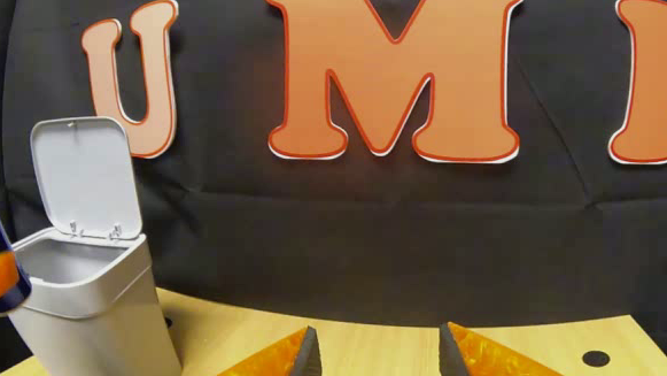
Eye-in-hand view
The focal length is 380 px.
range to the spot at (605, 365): 480 mm
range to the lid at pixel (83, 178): 493 mm
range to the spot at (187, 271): 771 mm
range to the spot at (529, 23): 433 mm
